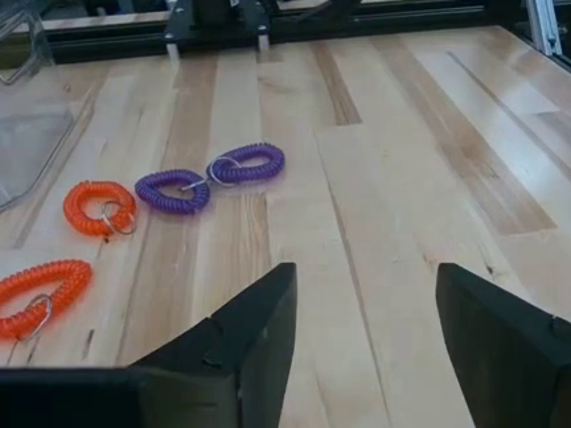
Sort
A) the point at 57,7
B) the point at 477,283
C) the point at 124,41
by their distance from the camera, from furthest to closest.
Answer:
the point at 57,7 → the point at 124,41 → the point at 477,283

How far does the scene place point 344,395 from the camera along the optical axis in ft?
0.634

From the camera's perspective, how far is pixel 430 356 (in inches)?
7.95

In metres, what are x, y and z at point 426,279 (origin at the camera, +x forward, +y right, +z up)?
(0.237, 0.081, -0.037)

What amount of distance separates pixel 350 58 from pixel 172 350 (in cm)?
48.4

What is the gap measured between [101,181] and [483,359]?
0.307 metres

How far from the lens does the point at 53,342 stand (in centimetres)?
23.5

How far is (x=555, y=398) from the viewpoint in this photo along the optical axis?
5.7 centimetres

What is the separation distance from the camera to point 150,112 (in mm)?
429

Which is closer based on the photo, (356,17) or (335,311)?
(335,311)

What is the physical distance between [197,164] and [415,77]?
0.823 feet

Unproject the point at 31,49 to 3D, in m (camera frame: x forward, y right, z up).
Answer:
(0.352, -0.197, 0.128)

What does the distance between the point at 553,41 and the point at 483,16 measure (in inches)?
4.37

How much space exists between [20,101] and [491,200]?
0.348 m

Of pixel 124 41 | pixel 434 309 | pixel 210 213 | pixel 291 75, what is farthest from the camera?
pixel 124 41

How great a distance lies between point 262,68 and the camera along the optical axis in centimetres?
49.3

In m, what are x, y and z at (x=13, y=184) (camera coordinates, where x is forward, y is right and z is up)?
(0.351, -0.208, 0.023)

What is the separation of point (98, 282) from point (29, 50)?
207 millimetres

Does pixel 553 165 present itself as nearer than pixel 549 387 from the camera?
No

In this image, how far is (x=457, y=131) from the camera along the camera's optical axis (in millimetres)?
354

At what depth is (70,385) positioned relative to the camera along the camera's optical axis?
0.037 meters

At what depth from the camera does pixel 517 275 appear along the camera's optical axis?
23.2 cm
